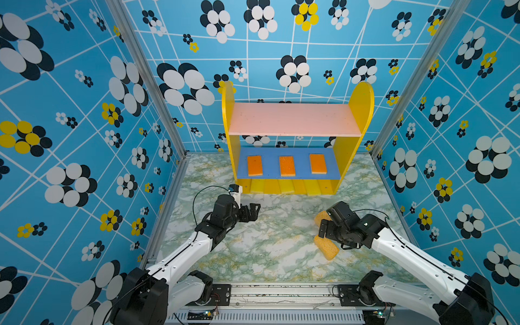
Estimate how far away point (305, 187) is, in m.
1.043
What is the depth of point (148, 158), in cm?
92.9
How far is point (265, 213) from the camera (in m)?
0.985
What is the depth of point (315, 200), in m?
1.020
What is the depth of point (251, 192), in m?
1.027
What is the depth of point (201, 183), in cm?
109.1
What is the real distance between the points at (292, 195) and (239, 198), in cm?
36.5
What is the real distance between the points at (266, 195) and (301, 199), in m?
0.181
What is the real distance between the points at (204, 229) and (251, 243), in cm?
33.1
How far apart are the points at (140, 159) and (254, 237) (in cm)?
61.0
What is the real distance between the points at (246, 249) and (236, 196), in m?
0.263
